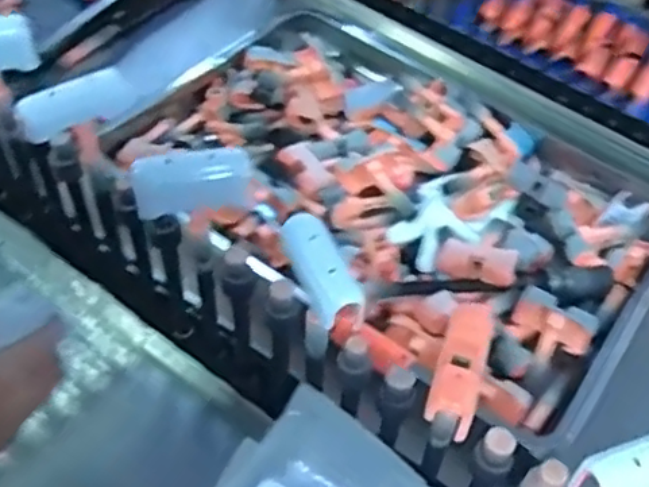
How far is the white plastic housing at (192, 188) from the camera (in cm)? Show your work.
Endpoints: (131, 187), (256, 171)
Actual span ~ 8.7 cm
Apparent span = sqrt((256 - 131)**2 + (187 - 171)**2) = 126 px
Focal length ~ 760 px
Depth = focal length * actual span / apparent span = 760 * 8.7 / 126 = 52.5 cm
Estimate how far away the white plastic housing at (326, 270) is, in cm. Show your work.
Endpoints: (298, 212), (357, 322)
Actual span ~ 7.8 cm
Apparent span = sqrt((357 - 298)**2 + (322 - 212)**2) = 125 px
Depth = focal length * actual span / apparent span = 760 * 7.8 / 125 = 47.4 cm
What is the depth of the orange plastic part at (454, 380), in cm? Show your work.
Endpoints: (488, 304), (453, 440)
Actual span ~ 8.3 cm
Apparent span = sqrt((488 - 453)**2 + (440 - 304)**2) = 140 px
Depth = focal length * actual span / apparent span = 760 * 8.3 / 140 = 45.1 cm
